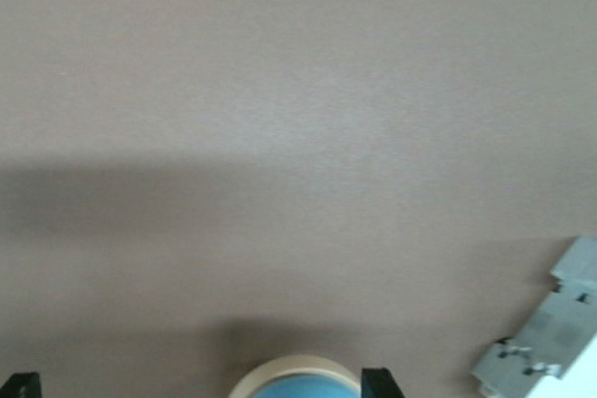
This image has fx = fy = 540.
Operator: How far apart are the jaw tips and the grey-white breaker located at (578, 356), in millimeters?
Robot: 129
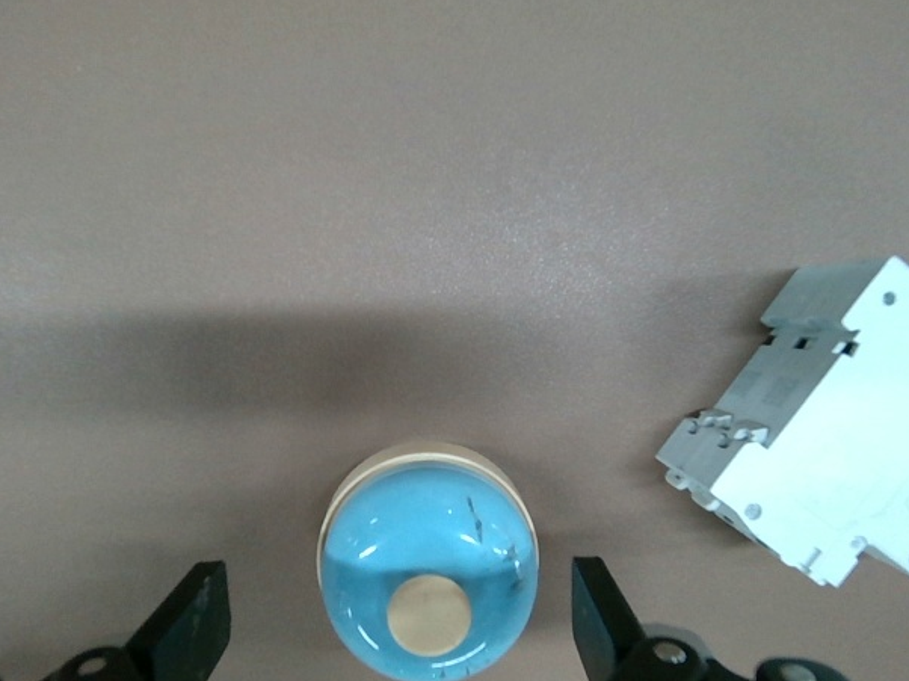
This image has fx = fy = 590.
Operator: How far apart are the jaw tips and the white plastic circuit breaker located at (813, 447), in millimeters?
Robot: 111
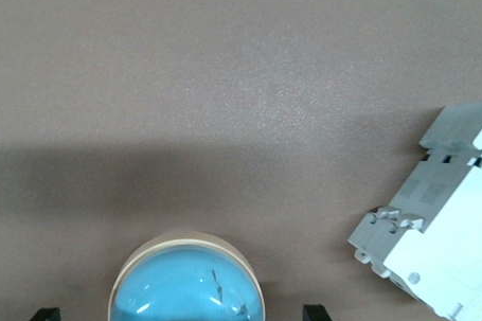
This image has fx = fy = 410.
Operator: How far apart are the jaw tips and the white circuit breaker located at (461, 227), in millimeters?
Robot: 107
